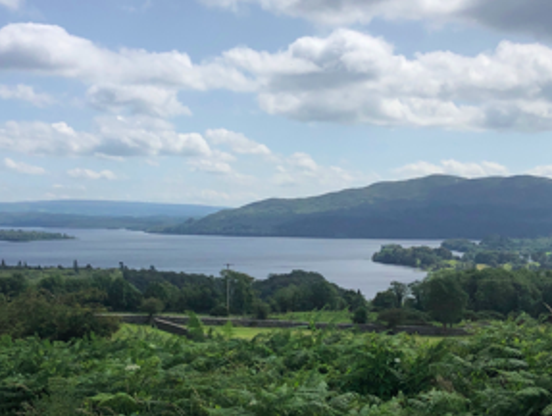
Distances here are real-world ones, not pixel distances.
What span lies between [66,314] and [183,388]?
50.0ft

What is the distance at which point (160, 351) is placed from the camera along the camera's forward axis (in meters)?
10.1

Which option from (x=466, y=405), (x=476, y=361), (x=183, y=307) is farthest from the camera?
(x=183, y=307)

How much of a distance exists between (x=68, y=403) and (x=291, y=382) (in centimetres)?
291

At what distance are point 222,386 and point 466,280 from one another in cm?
5557

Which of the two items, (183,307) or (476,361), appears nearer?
(476,361)

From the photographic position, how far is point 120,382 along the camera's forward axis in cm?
833

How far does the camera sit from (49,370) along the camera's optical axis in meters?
10.6

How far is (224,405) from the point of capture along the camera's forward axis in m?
7.26

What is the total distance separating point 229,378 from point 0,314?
54.6 feet

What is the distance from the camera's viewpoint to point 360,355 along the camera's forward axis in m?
9.54

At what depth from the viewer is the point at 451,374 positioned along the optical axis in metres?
8.42

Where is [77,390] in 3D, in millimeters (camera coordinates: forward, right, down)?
(8477, -2493, 2293)

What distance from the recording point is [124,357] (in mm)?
10657

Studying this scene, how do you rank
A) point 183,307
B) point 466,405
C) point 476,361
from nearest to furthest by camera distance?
point 466,405 < point 476,361 < point 183,307

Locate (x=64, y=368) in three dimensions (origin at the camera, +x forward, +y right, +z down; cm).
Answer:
(1072, -337, 257)

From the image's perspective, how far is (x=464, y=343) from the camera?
962cm

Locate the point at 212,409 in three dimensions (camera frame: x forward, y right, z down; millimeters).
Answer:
(6636, -625, 1964)

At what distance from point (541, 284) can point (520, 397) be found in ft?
132

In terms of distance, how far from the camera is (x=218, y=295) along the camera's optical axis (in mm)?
72228

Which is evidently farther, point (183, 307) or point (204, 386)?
point (183, 307)

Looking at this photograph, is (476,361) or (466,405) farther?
(476,361)

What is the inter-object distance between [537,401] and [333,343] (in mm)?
4266
